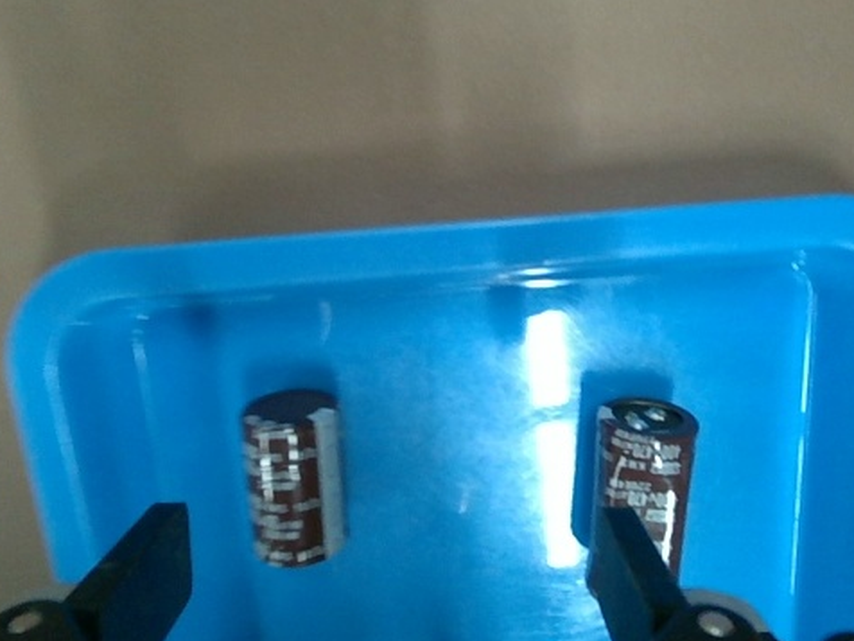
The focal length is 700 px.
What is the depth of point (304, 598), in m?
0.245
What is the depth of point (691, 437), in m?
0.201
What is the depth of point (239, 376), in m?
0.225
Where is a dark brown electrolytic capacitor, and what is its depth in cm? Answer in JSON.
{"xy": [644, 433], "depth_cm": 20.1}
